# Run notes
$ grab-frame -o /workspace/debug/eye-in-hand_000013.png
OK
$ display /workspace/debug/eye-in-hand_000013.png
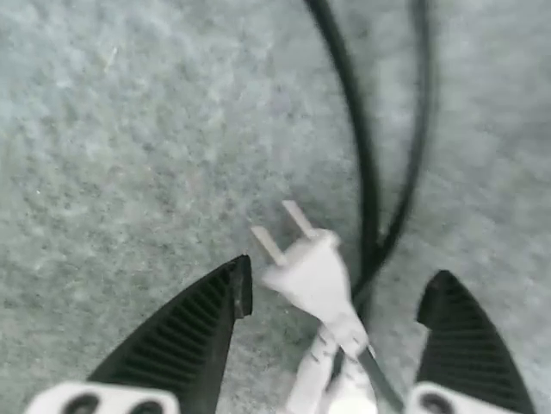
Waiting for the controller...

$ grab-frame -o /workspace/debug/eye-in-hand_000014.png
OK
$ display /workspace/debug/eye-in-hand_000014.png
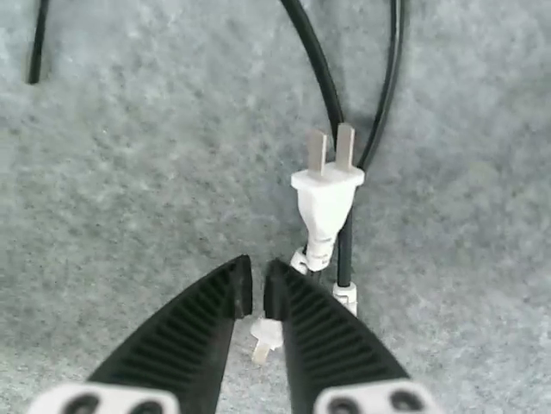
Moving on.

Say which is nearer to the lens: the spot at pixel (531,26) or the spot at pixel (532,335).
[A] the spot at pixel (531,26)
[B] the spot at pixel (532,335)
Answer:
A
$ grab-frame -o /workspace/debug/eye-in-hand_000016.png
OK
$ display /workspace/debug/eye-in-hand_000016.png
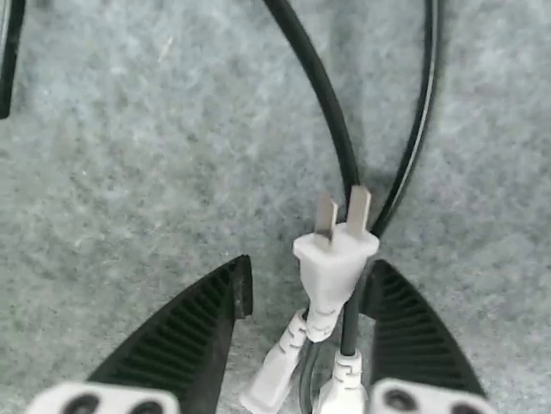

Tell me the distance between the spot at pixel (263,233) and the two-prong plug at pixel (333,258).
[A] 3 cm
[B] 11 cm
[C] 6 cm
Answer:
A
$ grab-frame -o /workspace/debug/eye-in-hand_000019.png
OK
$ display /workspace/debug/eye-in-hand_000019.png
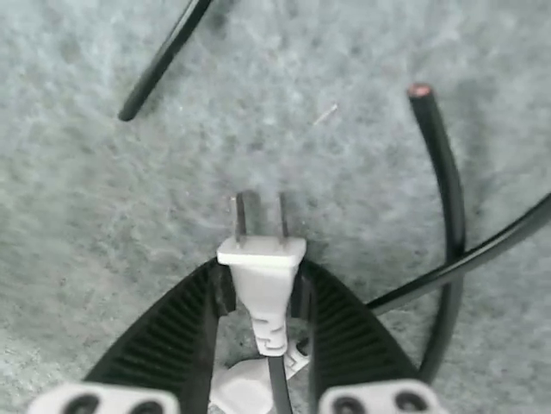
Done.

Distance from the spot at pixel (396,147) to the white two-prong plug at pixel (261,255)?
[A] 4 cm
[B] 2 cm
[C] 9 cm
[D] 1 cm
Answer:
A
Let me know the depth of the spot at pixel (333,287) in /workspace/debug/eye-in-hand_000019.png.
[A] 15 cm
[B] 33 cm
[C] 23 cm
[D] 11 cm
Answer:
D
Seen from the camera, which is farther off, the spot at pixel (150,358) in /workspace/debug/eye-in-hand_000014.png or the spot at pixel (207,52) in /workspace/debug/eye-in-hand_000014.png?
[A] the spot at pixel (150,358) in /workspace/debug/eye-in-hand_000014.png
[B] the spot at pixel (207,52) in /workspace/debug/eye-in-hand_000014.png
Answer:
B
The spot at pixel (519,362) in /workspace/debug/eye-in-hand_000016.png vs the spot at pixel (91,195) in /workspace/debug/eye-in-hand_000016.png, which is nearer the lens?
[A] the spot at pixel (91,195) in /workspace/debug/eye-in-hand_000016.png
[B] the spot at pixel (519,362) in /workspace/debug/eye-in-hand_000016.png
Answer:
A
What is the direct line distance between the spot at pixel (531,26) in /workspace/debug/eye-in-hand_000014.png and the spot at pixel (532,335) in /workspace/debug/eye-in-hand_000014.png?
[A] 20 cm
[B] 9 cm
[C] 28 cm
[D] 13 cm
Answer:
D
